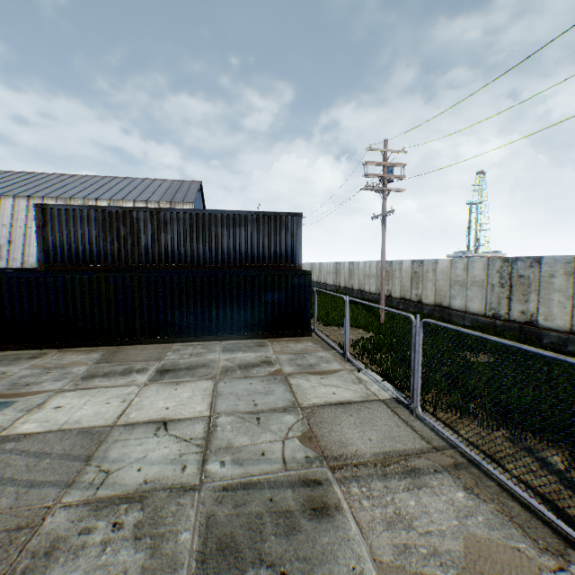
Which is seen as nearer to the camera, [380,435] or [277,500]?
[277,500]

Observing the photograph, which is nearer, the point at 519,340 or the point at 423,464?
the point at 423,464

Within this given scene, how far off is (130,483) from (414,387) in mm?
5423

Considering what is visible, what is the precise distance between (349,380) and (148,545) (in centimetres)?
585

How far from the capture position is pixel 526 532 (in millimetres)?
3510

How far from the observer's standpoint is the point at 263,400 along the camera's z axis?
6.93 m

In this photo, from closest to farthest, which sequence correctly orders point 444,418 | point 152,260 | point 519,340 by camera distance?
1. point 444,418
2. point 519,340
3. point 152,260

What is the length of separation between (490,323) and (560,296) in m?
3.34

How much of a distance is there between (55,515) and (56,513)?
0.03 meters

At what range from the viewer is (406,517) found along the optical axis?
3.72 metres

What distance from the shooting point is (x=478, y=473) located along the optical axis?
449 cm

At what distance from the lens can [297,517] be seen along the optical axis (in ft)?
12.2

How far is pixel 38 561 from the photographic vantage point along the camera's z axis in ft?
10.4

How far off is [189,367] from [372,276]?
20081mm

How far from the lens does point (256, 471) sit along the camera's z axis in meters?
4.55

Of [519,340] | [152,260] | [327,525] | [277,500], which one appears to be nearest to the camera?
[327,525]

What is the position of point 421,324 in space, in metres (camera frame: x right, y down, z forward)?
(2.74, 0.76, 5.88)

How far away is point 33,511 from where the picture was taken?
12.5 feet

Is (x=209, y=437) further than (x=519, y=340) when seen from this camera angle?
No

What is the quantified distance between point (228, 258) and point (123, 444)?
10.3 m

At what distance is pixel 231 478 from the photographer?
4395 mm

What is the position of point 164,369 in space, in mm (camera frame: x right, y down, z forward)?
(-3819, 2560, 8953)

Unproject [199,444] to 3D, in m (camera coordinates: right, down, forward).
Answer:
(-1.59, 2.85, 5.23)
